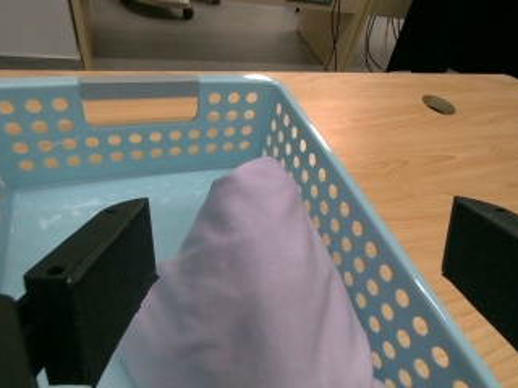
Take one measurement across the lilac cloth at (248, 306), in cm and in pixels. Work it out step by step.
True span ≈ 11.3 cm
Opposite edges: (126, 365), (333, 265)
Span in the image = √((333 - 126)² + (365 - 265)²) = 230 px
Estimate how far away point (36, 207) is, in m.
0.249
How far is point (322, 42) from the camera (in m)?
1.841
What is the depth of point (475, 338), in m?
0.248
